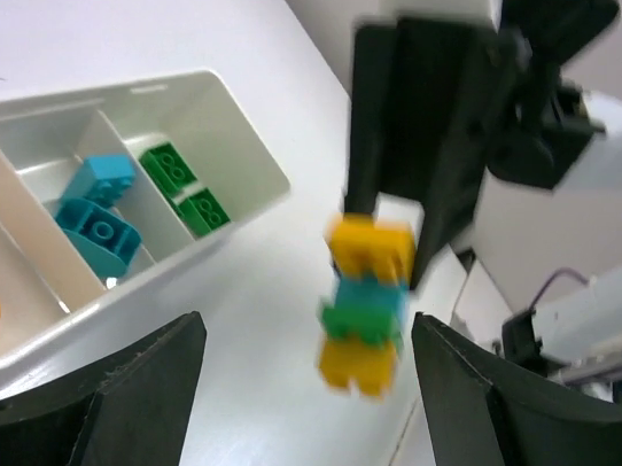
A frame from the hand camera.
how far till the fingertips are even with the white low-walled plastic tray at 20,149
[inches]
For the fingertips to be even with the white low-walled plastic tray at 20,149, the arm must advance 8 in.
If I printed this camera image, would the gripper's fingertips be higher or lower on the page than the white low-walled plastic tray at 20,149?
The gripper's fingertips are lower in the camera image.
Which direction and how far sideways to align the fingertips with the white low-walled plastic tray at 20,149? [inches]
I need to move sideways to line up with the white low-walled plastic tray at 20,149, and the move is 8 in to the left.
